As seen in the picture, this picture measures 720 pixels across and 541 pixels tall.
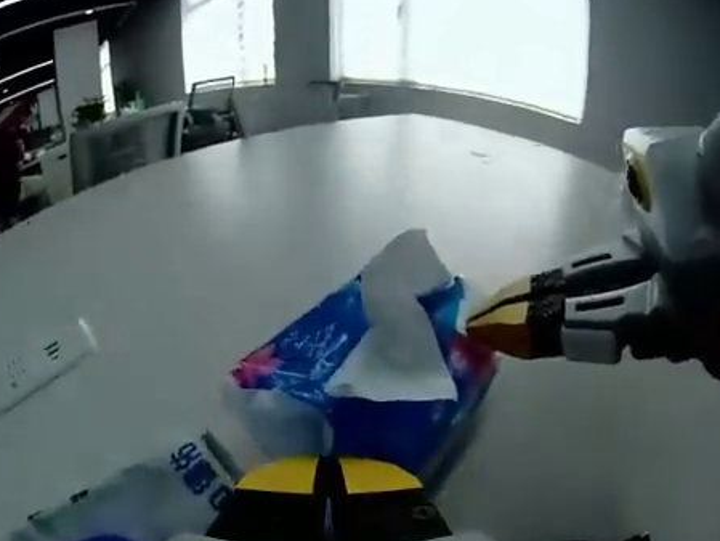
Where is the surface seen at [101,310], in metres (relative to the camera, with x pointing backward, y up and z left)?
(-0.256, -0.034, 0.247)

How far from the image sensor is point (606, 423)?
0.162 m

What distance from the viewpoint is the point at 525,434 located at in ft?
0.544

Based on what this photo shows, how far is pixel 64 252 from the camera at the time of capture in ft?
1.173

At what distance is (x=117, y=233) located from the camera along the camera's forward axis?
1.269 ft

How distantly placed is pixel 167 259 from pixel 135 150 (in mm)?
789

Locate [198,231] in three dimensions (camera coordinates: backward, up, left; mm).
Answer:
(-370, 48, 191)

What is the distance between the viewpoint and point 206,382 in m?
0.198

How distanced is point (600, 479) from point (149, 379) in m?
0.300

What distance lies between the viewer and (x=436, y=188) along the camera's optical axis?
1.548 feet

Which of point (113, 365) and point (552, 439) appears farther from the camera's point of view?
point (113, 365)

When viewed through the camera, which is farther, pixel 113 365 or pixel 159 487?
pixel 113 365

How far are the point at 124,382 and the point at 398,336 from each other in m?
0.199

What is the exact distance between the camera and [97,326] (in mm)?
238

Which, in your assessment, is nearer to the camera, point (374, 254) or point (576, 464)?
point (576, 464)

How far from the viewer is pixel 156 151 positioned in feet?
2.962

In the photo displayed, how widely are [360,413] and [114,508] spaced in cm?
14.5

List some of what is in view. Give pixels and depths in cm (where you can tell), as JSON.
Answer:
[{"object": "blue tissue pack", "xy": [369, 370], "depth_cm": 13.1}, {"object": "clear wipes packet", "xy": [113, 524]}, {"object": "white table", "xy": [379, 185], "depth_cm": 47.4}]
